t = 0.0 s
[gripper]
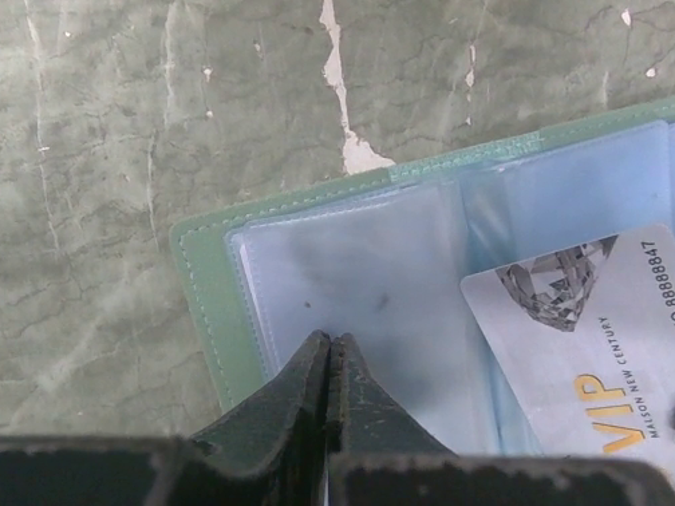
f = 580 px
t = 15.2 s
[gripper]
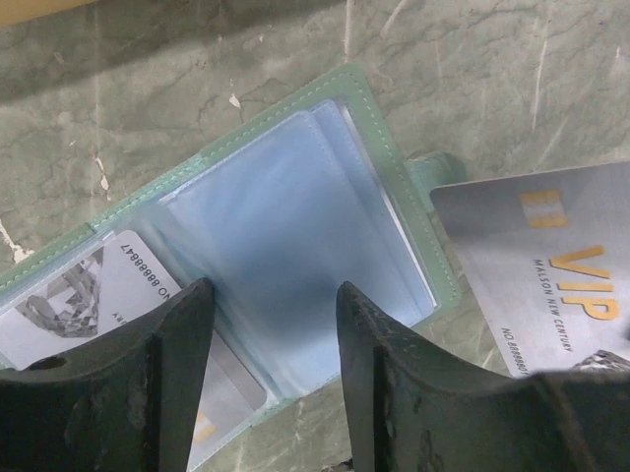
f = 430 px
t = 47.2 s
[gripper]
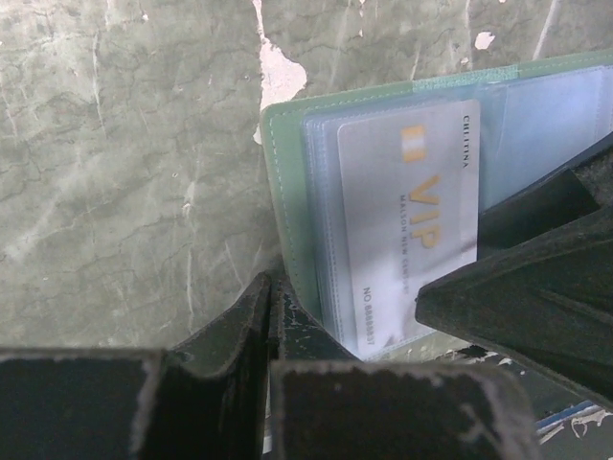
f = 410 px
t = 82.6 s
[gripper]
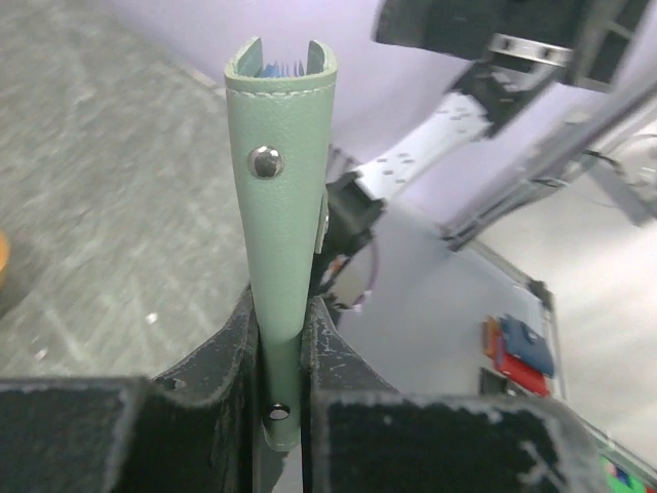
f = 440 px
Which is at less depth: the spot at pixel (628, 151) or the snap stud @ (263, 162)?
the snap stud @ (263, 162)

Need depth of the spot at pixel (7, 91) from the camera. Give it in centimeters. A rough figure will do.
roughly 52 centimetres

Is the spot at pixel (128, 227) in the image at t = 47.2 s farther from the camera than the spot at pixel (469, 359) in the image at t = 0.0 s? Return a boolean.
false

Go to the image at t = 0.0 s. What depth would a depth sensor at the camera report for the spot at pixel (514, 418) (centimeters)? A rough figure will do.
roughly 17 centimetres

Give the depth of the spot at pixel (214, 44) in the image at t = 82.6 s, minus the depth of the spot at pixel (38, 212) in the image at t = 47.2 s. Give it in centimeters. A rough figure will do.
64 centimetres

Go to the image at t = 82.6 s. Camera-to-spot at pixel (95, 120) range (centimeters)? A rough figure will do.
roughly 57 centimetres

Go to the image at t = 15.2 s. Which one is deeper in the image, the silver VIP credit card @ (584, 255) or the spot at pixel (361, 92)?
the spot at pixel (361, 92)

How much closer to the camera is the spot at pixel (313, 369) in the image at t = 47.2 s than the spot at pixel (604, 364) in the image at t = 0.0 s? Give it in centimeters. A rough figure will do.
11 centimetres

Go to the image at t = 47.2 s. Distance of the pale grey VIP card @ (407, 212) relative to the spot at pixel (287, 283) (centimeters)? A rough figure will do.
roughly 5 centimetres

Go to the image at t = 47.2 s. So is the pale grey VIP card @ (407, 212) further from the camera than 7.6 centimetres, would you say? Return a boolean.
true

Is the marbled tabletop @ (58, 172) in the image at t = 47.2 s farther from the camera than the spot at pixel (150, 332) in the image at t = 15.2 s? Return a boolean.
true

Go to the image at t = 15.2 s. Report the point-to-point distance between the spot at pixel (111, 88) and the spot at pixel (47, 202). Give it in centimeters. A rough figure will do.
roughly 4 centimetres

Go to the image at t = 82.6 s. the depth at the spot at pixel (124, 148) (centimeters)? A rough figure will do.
roughly 57 centimetres

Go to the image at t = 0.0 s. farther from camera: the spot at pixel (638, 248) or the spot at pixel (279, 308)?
the spot at pixel (279, 308)

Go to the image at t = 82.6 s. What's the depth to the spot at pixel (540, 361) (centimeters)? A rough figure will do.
roughly 73 centimetres

